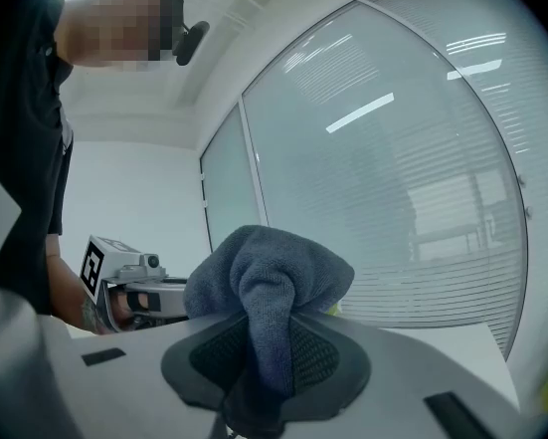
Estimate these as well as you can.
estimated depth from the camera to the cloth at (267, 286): 3.5 inches.
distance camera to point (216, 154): 52.2 inches.
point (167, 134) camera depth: 57.9 inches.
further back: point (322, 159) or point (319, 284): Point (322, 159).
